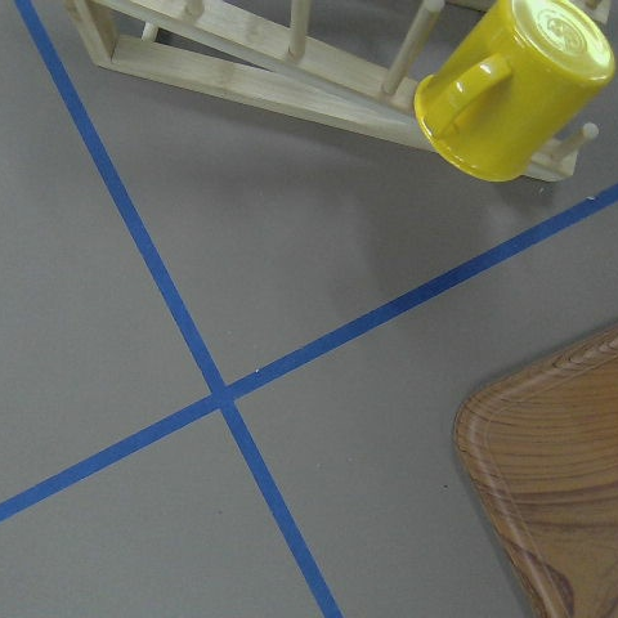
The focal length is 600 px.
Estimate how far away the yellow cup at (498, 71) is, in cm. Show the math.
Physical span ≈ 6.5 cm
Endpoints: (464, 39), (560, 128)
Span in pixels = sqrt((560 - 464)^2 + (128 - 39)^2) = 131 px
Depth = focal length * physical span / span in pixels = 600 * 6.5 / 131 = 29.8 cm
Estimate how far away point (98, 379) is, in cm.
37.8
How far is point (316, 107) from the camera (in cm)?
37.3
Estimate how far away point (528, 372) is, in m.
0.362
